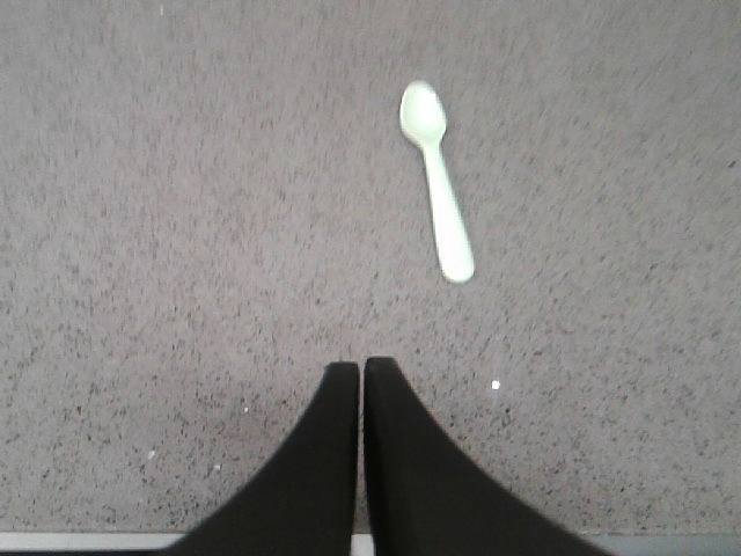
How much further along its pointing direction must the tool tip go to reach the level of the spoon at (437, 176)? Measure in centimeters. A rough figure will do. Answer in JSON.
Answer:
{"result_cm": 28}
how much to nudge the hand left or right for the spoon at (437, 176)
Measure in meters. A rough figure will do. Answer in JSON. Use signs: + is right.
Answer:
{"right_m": 0.06}
